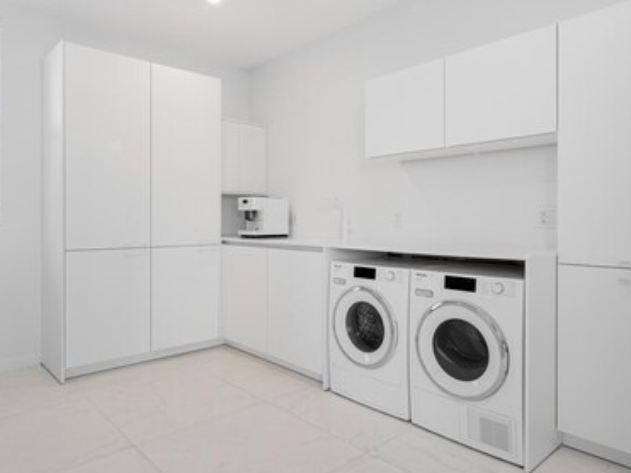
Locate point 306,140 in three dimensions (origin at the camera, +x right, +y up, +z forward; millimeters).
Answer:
(-85, 874, 3968)

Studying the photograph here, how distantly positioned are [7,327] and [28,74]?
1.87 meters

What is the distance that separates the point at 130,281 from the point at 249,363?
107cm

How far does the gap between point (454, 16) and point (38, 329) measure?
147 inches

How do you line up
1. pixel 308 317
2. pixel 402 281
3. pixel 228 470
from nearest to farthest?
pixel 228 470 → pixel 402 281 → pixel 308 317

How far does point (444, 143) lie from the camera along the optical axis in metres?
2.58

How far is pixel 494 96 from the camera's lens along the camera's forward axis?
92.3 inches

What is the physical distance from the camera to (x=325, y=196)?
12.5ft

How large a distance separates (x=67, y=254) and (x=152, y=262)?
59 centimetres

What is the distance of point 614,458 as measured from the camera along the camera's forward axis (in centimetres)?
204

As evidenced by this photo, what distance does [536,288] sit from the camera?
2015 mm

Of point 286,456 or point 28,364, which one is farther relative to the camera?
point 28,364

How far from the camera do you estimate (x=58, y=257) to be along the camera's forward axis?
2954mm

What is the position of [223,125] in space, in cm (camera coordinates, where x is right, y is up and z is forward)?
(-86, 103, 402)

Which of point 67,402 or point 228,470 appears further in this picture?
point 67,402

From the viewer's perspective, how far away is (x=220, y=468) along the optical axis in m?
1.95

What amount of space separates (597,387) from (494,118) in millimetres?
1375

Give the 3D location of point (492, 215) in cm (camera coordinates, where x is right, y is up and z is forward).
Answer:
(108, 13, 274)

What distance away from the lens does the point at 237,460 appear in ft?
6.62

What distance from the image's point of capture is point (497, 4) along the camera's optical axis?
2700mm

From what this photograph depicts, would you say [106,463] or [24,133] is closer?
[106,463]

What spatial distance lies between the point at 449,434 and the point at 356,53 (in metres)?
2.80

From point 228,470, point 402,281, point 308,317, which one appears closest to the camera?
point 228,470
